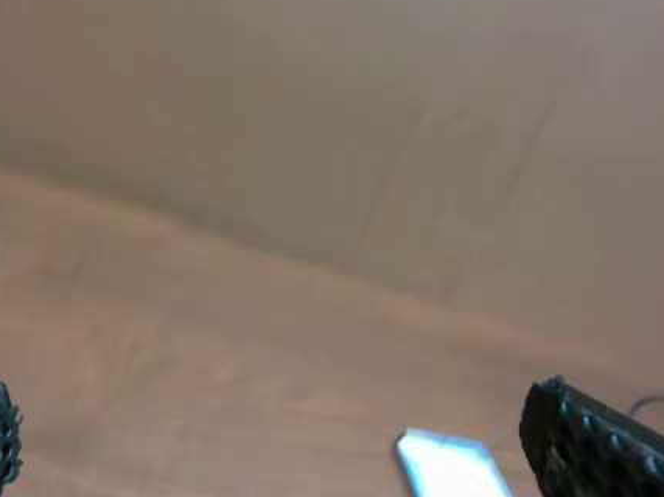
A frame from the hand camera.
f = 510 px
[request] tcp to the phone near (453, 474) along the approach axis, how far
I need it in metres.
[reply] The forward offset of the phone near (453, 474) from the gripper's fingertips along the approach axis is 0.185 metres.
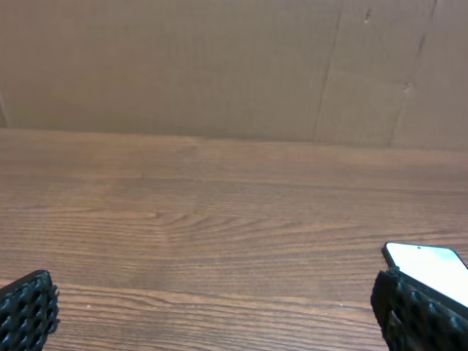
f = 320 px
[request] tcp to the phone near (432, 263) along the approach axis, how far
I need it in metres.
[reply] The forward offset of the phone near (432, 263) from the gripper's fingertips along the approach axis is 0.184 metres.
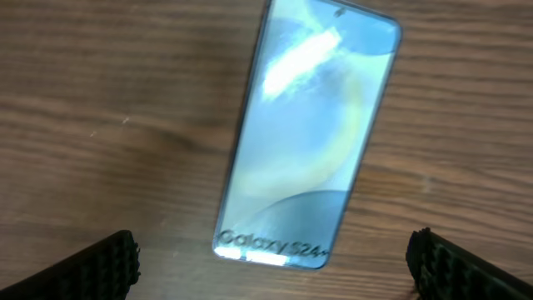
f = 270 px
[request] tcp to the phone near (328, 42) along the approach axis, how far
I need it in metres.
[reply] The forward offset of the phone near (328, 42) from the gripper's fingertips along the approach axis is 0.085 metres.
